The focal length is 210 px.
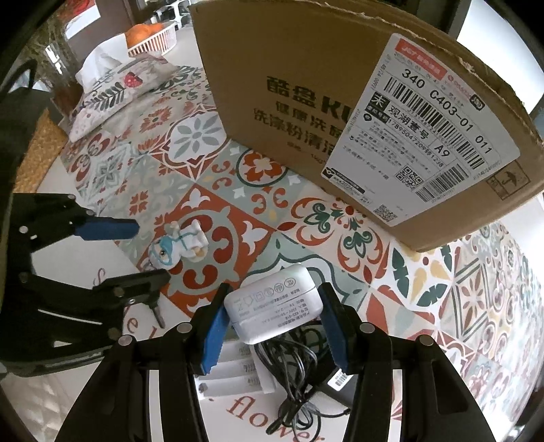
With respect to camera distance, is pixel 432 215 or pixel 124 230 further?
pixel 124 230

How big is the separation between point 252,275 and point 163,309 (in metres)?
0.09

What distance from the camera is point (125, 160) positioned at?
0.681ft

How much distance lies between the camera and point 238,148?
20.1 centimetres

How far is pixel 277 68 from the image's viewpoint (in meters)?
0.09

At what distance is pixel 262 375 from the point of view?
4.90 inches

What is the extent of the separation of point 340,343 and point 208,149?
0.693 ft

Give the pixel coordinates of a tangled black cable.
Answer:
(296, 371)

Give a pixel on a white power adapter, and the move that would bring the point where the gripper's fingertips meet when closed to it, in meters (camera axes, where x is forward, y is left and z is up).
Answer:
[274,308], offset (-0.040, 0.001, 0.003)

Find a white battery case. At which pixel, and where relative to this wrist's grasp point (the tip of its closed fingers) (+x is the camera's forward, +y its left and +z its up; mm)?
(235,374), offset (2, 31, -70)

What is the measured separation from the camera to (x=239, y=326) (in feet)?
0.29

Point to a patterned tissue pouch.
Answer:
(112, 92)

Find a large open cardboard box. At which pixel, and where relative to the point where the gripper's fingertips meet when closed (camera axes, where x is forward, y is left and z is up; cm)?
[340,102], offset (-3.7, -3.4, 10.7)

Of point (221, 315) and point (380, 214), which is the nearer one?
point (221, 315)

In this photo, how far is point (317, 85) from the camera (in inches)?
3.60

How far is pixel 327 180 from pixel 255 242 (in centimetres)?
7.8

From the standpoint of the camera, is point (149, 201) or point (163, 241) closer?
point (163, 241)

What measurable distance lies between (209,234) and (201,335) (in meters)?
0.11

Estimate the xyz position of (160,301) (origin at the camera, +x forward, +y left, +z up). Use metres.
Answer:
(0.156, 0.100, -0.058)

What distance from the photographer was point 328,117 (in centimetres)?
10.7

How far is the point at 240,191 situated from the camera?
0.18 m

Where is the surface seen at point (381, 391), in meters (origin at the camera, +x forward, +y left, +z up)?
(0.042, -0.031, -0.045)
